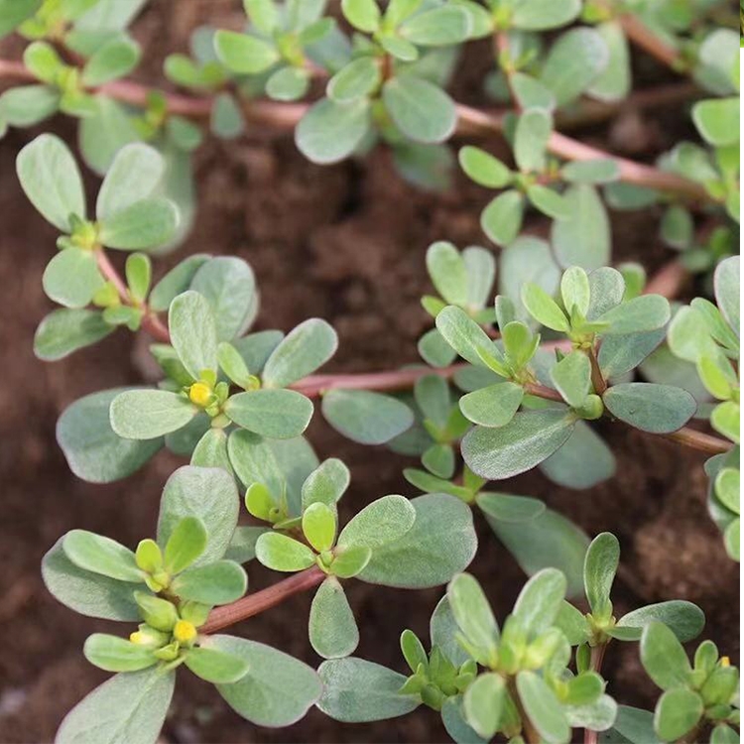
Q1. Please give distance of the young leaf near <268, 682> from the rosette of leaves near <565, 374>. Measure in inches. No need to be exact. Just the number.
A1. 3

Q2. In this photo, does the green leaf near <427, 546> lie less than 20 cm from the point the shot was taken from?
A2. no

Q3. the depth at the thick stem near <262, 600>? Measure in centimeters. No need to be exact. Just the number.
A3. 31

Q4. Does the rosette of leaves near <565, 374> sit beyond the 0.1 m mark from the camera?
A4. yes

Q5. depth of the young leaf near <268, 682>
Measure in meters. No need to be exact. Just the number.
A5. 0.30

